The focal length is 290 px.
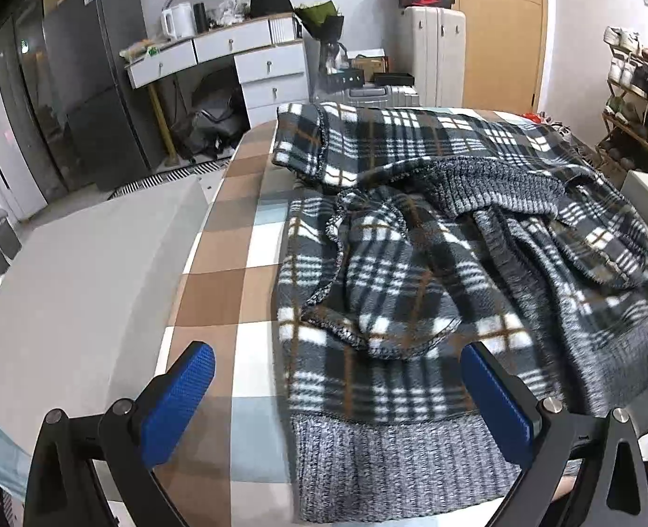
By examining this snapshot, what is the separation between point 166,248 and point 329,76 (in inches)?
42.56

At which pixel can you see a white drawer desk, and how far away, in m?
(243, 54), 1.080 m

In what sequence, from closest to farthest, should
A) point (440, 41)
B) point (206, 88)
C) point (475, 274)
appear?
point (475, 274)
point (440, 41)
point (206, 88)

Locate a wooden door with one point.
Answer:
(497, 26)

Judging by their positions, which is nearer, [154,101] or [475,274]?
[475,274]

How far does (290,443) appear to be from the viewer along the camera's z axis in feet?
0.52

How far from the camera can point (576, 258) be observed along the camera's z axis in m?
0.21

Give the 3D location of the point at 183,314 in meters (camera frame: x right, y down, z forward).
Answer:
(-0.128, 0.046, 0.239)

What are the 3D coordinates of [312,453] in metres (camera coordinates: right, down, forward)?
(-0.007, 0.107, 0.138)

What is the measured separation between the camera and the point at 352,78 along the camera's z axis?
1.02 m

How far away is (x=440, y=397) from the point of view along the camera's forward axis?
162 mm

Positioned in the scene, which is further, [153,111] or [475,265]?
[153,111]

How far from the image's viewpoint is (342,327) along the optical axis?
193mm

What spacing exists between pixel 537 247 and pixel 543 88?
7.428ft

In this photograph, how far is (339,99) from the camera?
42.03 inches

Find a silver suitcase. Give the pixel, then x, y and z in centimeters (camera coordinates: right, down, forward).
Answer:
(370, 94), at (18.5, -69.7, 104.5)

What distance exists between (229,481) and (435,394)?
14.6 centimetres

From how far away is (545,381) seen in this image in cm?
14.6

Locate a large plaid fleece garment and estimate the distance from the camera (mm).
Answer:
[431,243], 234 mm

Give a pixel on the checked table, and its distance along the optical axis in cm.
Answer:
[238,247], 28.9 cm

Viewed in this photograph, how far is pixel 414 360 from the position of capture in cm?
18.2

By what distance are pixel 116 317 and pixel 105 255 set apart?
10.8 centimetres

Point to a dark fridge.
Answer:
(88, 83)
